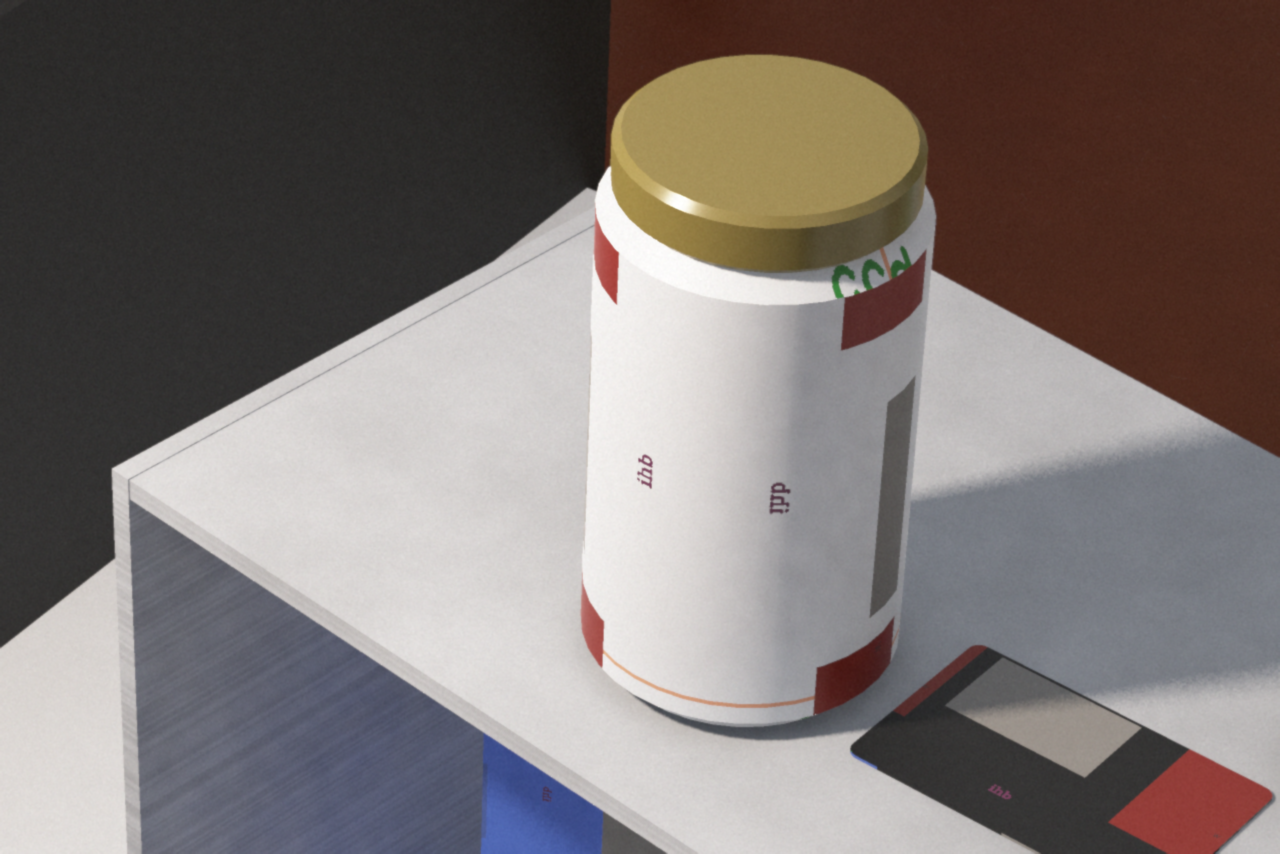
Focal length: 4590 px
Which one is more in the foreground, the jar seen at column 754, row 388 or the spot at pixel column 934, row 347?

The jar seen at column 754, row 388

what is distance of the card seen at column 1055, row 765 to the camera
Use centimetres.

107.8 cm

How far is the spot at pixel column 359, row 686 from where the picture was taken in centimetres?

127.0 cm

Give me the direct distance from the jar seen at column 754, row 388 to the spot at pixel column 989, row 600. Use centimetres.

13.4 cm

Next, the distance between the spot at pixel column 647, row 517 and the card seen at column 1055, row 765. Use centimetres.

11.5 cm

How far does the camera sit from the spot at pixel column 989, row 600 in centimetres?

112.9 cm

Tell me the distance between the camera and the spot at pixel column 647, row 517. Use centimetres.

105.3 cm

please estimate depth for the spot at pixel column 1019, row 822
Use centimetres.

106.1 cm

